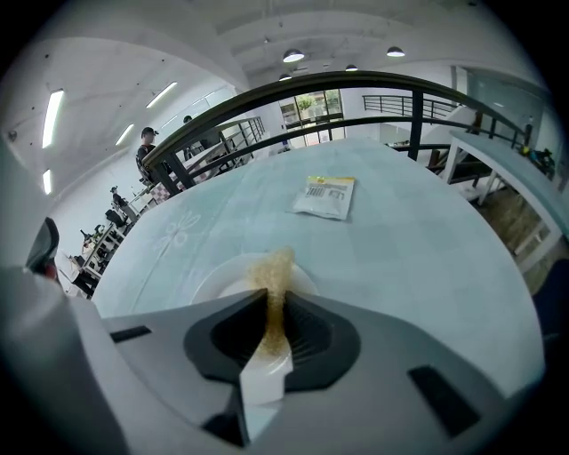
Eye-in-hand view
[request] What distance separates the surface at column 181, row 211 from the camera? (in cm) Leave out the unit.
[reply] 38.4
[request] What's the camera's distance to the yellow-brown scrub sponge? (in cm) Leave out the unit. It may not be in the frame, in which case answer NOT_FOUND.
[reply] 10.3
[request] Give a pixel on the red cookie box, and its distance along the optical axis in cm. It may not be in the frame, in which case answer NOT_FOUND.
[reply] NOT_FOUND
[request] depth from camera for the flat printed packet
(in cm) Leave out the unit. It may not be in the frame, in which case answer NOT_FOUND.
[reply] 20.9
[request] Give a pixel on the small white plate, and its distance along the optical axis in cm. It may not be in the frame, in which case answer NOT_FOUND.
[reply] column 211, row 277, 16.0 cm
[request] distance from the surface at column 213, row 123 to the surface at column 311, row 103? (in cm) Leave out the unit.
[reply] 597.6
